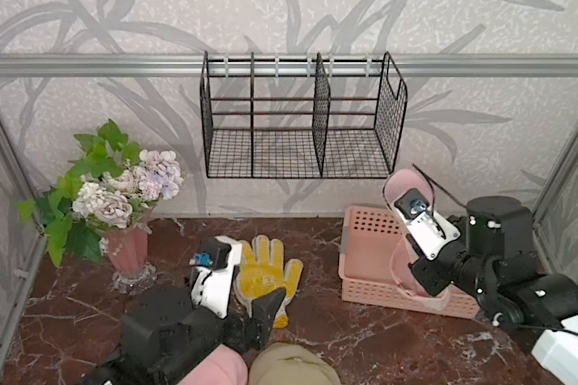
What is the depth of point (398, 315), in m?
1.060
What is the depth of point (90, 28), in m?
0.927
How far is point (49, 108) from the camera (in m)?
1.043
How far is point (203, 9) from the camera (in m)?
0.904
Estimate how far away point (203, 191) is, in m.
1.217
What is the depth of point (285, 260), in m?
1.142
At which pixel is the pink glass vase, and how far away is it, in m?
(134, 274), 1.071 m
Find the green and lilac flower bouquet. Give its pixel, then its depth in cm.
(112, 184), 86.6 cm
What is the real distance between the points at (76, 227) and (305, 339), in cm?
47.1
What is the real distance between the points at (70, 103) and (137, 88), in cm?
14.5
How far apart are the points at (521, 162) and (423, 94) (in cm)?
30.4
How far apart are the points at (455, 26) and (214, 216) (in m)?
0.646
